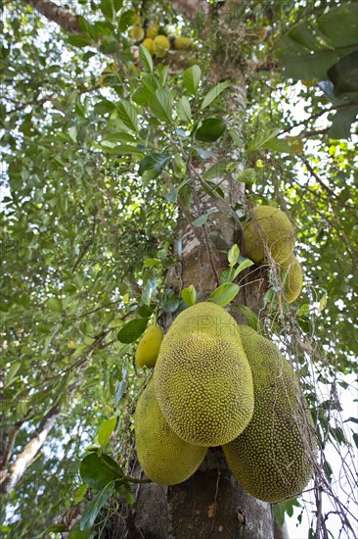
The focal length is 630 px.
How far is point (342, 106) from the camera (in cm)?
97.6
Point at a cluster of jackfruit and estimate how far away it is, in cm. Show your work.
Pixel: (224, 408)
Opposite edges: (163, 339), (300, 490)
Span in the image = √((300 − 163)² + (490 − 339)²) = 204 px
Actual span ≈ 46.3 cm
Depth = focal length × actual span ÷ span in the image = 630 × 46.3 ÷ 204 = 143.0 cm
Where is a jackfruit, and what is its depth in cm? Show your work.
Pixel: (272, 427)
Opposite edges: (264, 337), (276, 500)
Span in the image = √((276 − 264)² + (500 − 337)²) = 163 px
Actual span ≈ 37.0 cm
Depth = focal length × actual span ÷ span in the image = 630 × 37.0 ÷ 163 = 143.0 cm
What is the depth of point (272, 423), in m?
1.44
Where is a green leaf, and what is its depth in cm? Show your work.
Pixel: (96, 507)
Opposite edges: (81, 530), (112, 482)
Span in the image = √((112 − 81)² + (530 − 482)²) = 57 px
Actual span ≈ 13.9 cm
Depth = focal length × actual span ÷ span in the image = 630 × 13.9 ÷ 57 = 153.6 cm
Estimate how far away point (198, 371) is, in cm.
139.3
